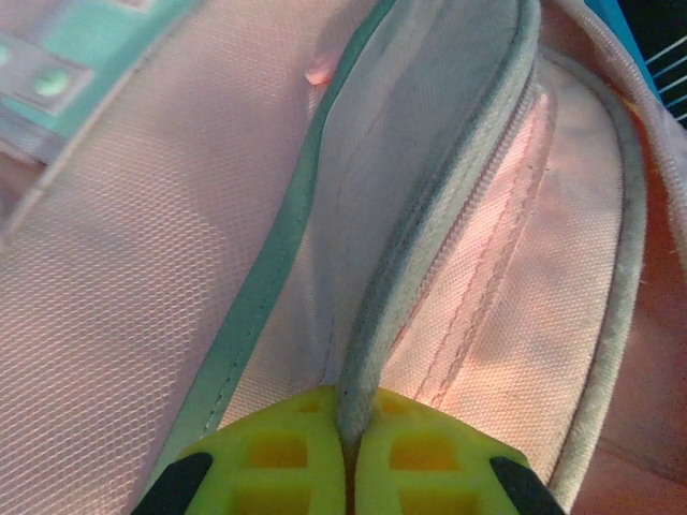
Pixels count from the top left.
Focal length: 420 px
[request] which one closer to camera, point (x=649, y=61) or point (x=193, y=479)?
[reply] point (x=193, y=479)
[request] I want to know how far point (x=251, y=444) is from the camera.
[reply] ~0.066 m
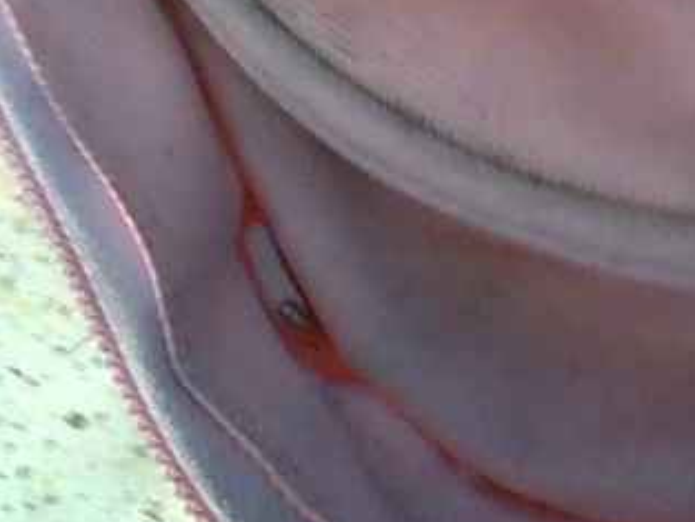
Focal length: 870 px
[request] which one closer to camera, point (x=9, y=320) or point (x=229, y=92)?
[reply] point (x=229, y=92)
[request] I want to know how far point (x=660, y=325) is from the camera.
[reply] ~0.089 m
